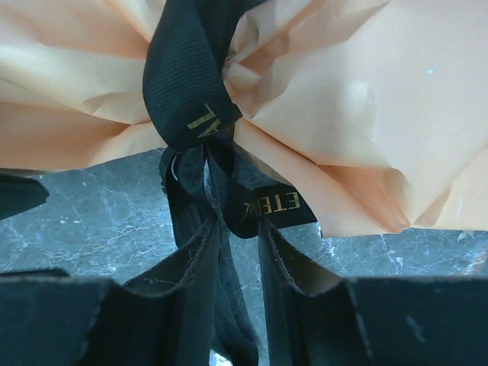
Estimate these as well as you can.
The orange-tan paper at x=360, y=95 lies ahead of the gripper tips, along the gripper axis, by 0.007 metres.
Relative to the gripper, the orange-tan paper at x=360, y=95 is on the right.
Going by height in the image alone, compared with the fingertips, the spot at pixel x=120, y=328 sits lower.
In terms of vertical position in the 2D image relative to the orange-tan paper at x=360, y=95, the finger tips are further down.
